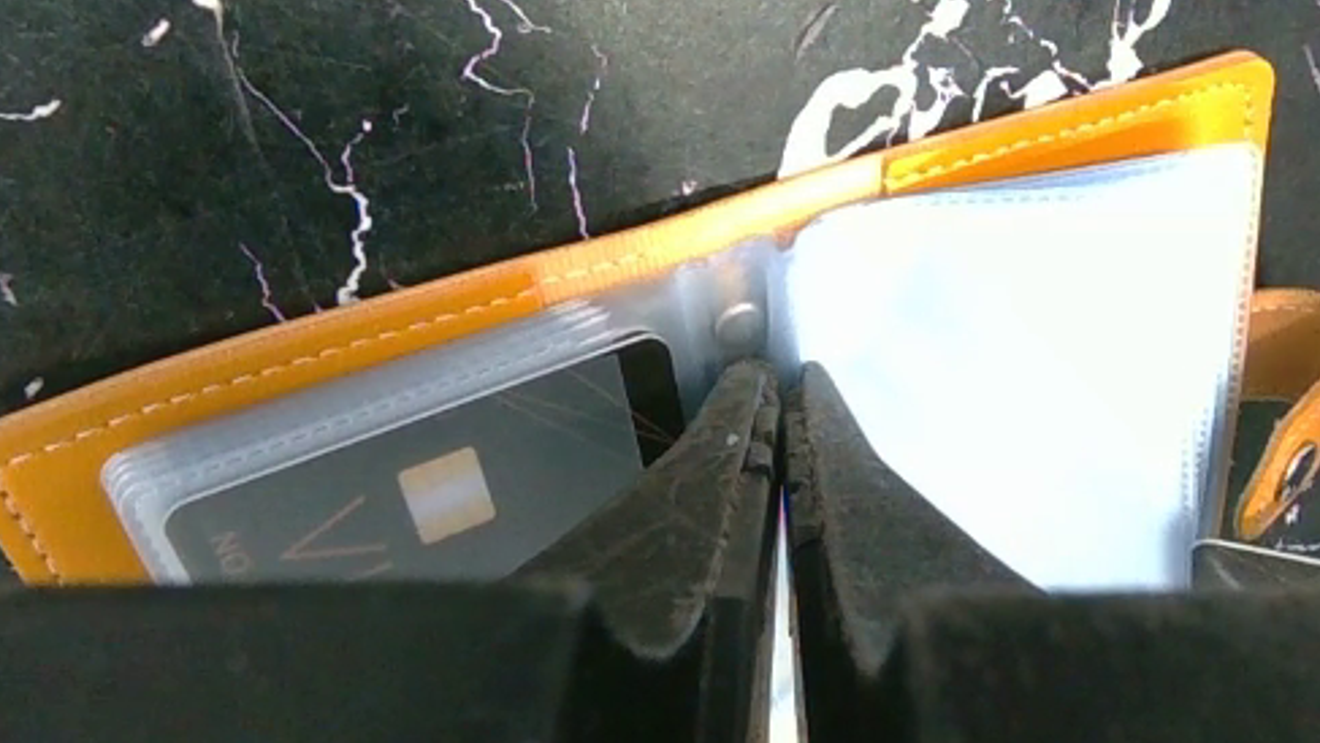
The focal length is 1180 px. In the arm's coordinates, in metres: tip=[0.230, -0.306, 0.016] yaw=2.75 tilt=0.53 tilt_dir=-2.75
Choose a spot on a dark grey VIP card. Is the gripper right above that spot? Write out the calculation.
Dark grey VIP card: at (459, 489)
Spot straight below the gripper: (767, 368)
Offset right in the picture ≈ -0.040 m
Offset up in the picture ≈ -0.005 m
Picture right, in the arm's axes = (cos(yaw), sin(yaw)) = (cos(2.75), sin(2.75)) = (-0.924, 0.382)
Picture up, in the arm's axes = (-sin(yaw), cos(yaw)) = (-0.382, -0.924)
Move = offset right × picture right + offset up × picture up = -0.040 × (-0.924, 0.382) + (-0.005) × (-0.382, -0.924) = (0.039, -0.011) m
New position = tip + move = (0.230, -0.306) + (0.039, -0.011) = (0.269, -0.317) m
Length of the move = √(0.039² + (-0.011)²) = 0.041 m
Lined up (within 0.02 m)? 0.041 ≥ 0.02, so no
